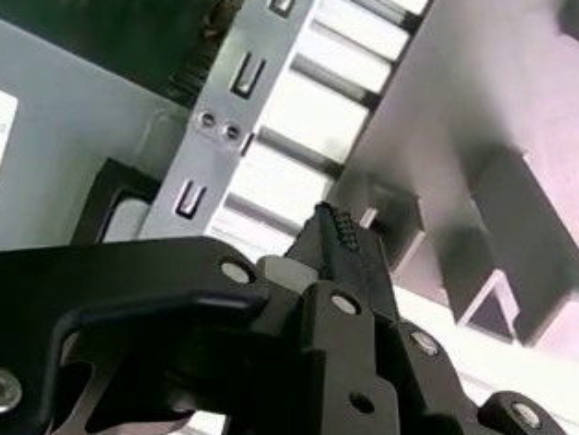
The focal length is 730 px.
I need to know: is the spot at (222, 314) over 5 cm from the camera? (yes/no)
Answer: Yes.
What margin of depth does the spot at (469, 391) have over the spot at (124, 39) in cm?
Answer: ~20.6 cm.
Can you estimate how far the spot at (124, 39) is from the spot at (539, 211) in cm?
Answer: ~17.9 cm.
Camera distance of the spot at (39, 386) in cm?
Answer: ~7.7 cm.
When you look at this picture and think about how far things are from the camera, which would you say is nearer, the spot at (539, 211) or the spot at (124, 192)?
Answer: The spot at (124, 192).
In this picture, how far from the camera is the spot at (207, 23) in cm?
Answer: ~27.8 cm.
